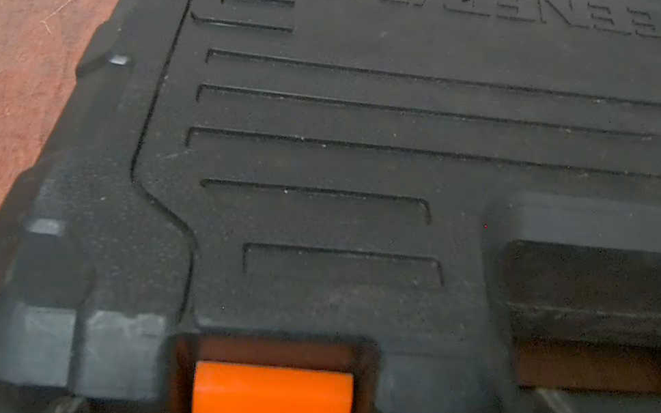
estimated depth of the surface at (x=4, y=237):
106mm
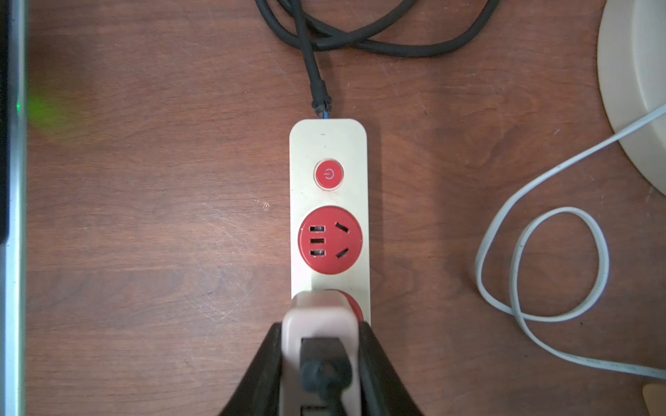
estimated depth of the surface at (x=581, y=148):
168mm
